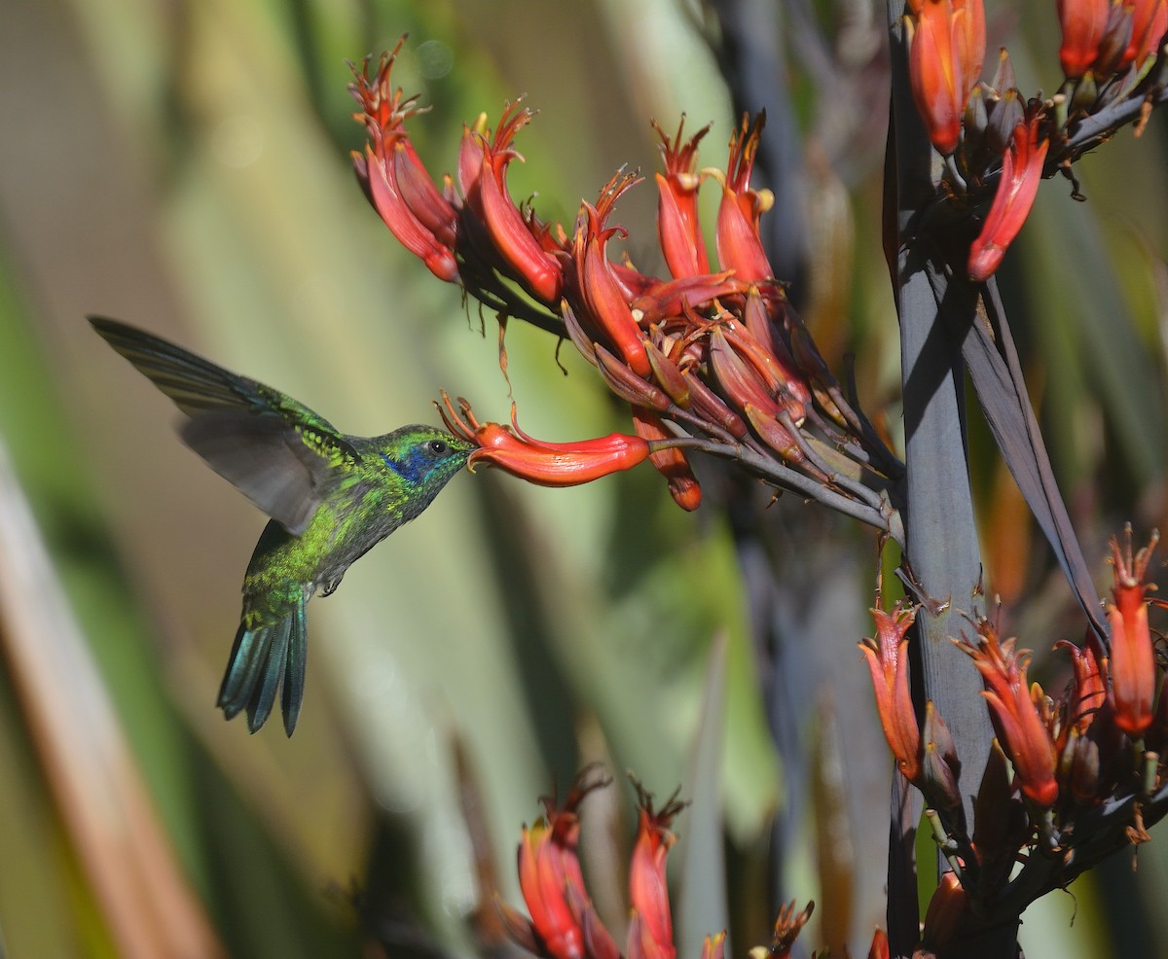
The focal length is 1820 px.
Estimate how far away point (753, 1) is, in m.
0.58
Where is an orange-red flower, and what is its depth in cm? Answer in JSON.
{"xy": [401, 170], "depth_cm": 41.2}
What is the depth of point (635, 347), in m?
0.38
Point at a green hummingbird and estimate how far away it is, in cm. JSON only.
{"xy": [296, 495], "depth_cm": 45.8}
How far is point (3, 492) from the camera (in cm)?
44.9
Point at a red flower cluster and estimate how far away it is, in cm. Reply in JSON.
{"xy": [626, 311], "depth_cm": 38.1}
